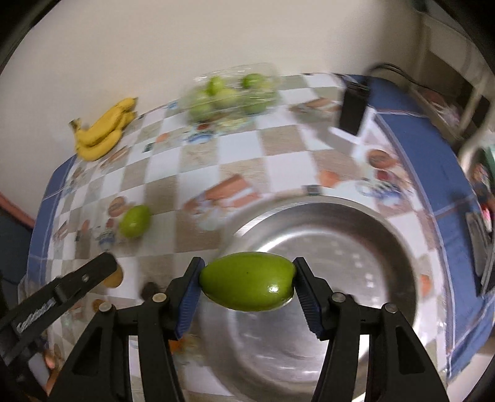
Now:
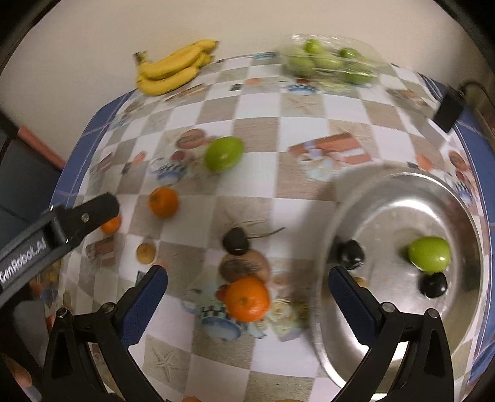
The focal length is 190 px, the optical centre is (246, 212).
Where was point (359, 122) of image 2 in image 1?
[252, 158]
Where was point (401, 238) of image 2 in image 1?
hidden
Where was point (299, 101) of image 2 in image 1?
[196, 152]
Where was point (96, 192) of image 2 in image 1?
[60, 257]
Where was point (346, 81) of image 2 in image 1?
[245, 113]
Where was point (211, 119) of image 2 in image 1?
[129, 185]
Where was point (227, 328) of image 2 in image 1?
hidden
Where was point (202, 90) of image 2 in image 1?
[125, 153]
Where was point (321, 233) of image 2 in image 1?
hidden
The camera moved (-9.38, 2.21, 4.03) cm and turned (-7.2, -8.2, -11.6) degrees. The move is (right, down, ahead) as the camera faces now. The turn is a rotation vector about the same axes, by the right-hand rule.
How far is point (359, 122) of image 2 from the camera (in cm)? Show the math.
In image 1: (252, 158)
Lens distortion: too large to triangulate
Estimated depth: about 20.8 cm
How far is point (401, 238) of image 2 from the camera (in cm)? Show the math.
In image 1: hidden, so can't triangulate
Estimated depth: about 15.0 cm
